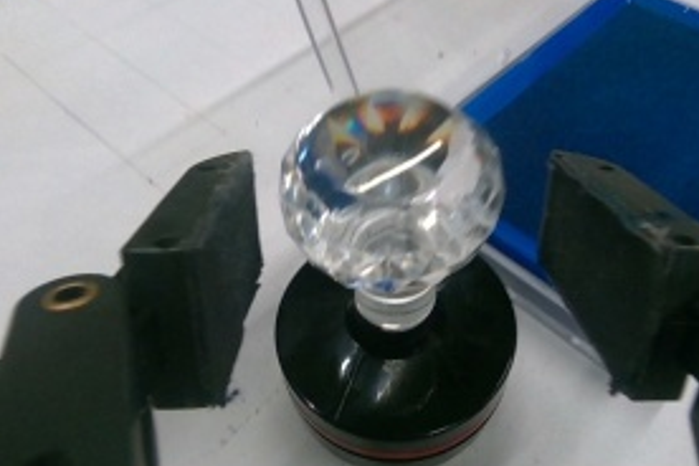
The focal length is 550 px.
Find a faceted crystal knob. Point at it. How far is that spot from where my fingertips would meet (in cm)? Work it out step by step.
Where the fingertips would meet: at (397, 207), depth ≈ 10.8 cm
Faceted crystal knob: at (393, 170), depth ≈ 8.0 cm
Forward = object depth - fingertip depth = 8.0 - 10.8 = -2.8 cm
Right of the fingertips ≈ -0.2 cm
Down from the fingertips ≈ -0.4 cm
Straight-line distance = √(forward² + right² + down²) = √((-2.8)² + (-0.2)² + (-0.4)²) = 2.8 cm
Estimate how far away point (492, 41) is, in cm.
21.7
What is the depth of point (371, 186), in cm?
7.9
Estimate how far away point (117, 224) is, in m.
0.17
